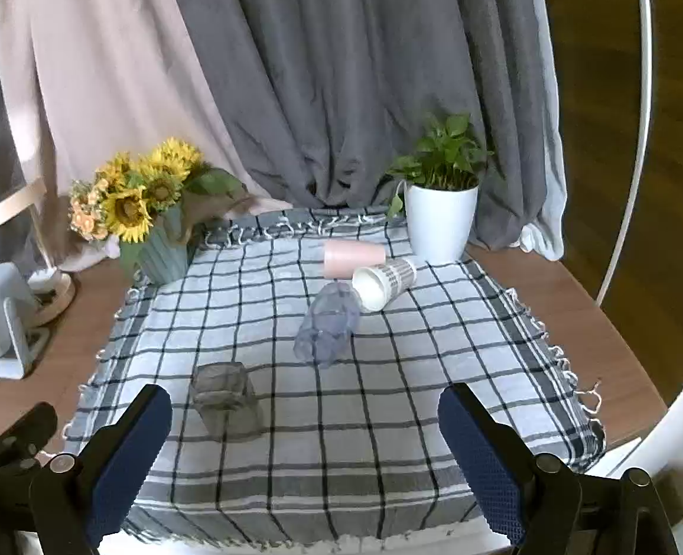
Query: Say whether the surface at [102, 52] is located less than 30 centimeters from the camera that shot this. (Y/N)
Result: N.
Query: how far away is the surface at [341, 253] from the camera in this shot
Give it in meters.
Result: About 0.613 meters.
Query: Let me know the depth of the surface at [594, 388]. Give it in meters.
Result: About 0.410 meters.
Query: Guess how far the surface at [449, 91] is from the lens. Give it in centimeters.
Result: About 59.8 centimeters.
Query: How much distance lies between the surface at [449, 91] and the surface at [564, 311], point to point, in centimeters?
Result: About 44.4 centimeters.
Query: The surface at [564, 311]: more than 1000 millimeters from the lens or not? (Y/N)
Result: N.
